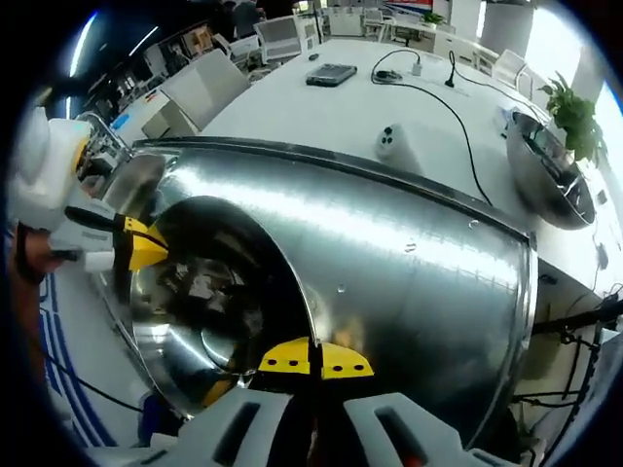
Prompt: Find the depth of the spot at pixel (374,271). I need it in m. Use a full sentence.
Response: Along the camera's viewing axis, the spot at pixel (374,271) is 0.212 m out.

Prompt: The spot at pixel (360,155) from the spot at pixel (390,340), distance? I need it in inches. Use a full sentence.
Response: The actual distance between the spot at pixel (360,155) and the spot at pixel (390,340) is close to 11.6 in.

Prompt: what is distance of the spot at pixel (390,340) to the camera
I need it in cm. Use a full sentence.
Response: The spot at pixel (390,340) appears at a camera distance of 18.2 cm.

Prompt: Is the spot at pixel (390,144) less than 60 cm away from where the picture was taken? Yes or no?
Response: yes

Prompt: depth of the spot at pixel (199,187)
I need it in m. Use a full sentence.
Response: From the viewpoint of this photo, the spot at pixel (199,187) is 0.300 m away.

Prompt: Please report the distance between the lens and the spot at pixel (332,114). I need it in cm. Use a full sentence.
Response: The camera sees the spot at pixel (332,114) at a depth of 40.1 cm.

